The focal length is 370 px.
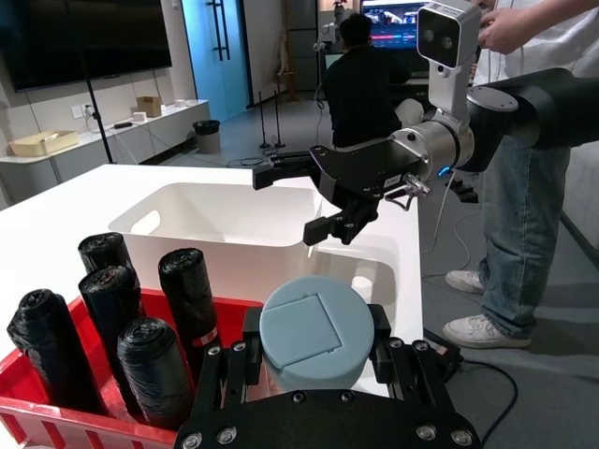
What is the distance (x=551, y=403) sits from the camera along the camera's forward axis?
1035 millimetres

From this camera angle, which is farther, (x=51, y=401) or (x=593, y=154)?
(x=593, y=154)

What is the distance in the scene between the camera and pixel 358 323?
167 millimetres

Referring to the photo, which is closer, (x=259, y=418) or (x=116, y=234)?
(x=259, y=418)

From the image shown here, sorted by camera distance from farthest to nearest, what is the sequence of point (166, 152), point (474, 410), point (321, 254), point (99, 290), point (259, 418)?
point (166, 152) > point (474, 410) > point (321, 254) > point (99, 290) > point (259, 418)

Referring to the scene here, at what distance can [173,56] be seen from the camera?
12.095 feet

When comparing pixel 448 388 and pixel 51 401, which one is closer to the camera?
pixel 51 401

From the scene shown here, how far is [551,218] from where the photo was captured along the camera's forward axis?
98.7 centimetres

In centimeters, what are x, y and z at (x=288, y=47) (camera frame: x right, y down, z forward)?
(-15.2, -257.6, 523.3)

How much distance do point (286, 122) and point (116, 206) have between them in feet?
12.575

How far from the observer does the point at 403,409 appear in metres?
0.121

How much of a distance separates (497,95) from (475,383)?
982mm

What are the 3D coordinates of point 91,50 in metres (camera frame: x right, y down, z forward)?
(-1.558, -1.321, 2.724)

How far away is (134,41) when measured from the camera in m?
3.081

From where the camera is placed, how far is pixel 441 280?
1.528m

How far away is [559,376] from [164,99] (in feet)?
12.316

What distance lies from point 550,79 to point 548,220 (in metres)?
0.712

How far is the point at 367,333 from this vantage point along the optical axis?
16.4 centimetres

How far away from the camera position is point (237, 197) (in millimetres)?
664

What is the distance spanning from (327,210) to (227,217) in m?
0.228

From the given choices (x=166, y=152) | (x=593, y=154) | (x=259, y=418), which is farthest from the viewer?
(x=166, y=152)

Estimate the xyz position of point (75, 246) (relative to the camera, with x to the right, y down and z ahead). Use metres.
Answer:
(-0.438, 0.038, 0.713)

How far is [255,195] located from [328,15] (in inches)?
202.54
